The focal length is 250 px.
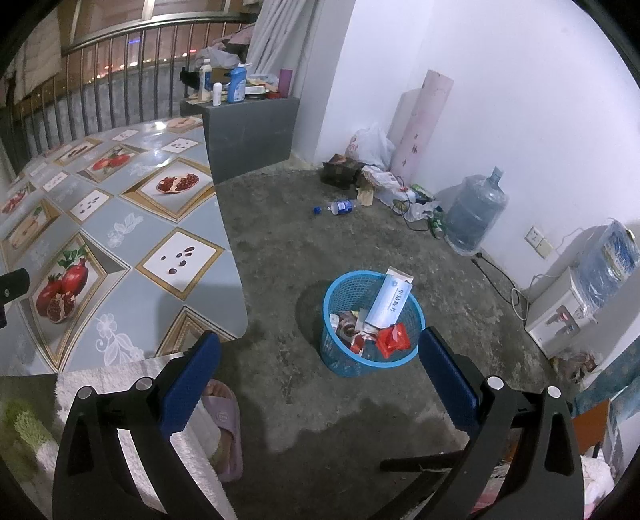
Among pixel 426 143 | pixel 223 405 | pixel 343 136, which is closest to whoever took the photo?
pixel 223 405

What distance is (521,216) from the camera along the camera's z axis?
0.980 metres

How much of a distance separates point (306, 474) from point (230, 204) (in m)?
1.053

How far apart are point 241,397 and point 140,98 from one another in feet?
8.275

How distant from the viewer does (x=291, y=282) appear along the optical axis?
2.716ft

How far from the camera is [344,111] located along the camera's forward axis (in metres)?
1.224

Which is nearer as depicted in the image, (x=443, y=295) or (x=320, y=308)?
(x=320, y=308)

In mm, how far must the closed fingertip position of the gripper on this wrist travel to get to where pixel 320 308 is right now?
661

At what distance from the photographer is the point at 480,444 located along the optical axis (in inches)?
1.57

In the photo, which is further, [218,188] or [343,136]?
[343,136]

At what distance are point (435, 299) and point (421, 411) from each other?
462mm

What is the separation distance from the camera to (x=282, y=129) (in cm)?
121.4

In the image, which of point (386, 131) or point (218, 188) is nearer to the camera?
point (218, 188)

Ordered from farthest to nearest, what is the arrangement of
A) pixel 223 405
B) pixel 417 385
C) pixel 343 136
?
pixel 343 136 → pixel 417 385 → pixel 223 405

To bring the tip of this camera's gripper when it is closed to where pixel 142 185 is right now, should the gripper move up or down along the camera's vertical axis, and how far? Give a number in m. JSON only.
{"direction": "up", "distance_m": 0.152}

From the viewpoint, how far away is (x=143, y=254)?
0.663 ft

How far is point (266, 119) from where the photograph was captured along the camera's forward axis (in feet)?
3.531

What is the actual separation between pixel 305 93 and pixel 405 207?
88.8 cm

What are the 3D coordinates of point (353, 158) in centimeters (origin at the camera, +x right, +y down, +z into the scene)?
(21.9, -63.8, 137.9)

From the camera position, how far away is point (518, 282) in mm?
1096

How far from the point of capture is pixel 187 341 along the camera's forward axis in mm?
170

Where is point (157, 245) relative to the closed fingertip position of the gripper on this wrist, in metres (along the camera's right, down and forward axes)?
(-0.166, -0.056, 0.085)

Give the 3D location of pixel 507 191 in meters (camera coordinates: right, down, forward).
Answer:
(1.032, -0.400, 1.003)

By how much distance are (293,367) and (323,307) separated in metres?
0.231

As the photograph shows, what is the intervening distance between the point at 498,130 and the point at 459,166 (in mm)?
344

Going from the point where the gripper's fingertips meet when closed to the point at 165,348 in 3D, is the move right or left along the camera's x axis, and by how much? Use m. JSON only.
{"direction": "left", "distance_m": 0.121}

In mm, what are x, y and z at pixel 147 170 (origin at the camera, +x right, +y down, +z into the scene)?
(-273, -150, 304)
